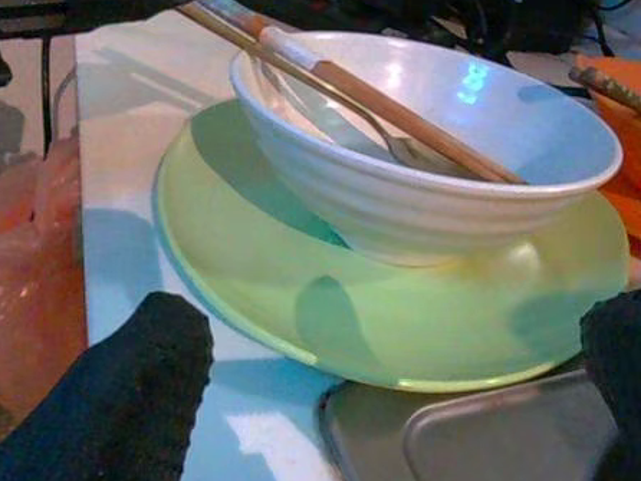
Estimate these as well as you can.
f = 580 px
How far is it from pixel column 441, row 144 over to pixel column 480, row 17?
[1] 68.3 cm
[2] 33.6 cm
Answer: 2
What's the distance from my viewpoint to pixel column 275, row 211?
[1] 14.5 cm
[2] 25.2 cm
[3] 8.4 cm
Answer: 2
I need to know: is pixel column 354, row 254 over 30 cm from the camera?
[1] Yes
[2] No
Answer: 2
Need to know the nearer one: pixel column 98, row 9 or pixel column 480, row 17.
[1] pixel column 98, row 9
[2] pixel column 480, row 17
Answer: 1
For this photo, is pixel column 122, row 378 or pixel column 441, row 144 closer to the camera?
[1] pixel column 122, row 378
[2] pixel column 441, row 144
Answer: 1
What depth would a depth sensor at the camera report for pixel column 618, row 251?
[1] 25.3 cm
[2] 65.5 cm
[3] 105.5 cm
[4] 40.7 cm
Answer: 1
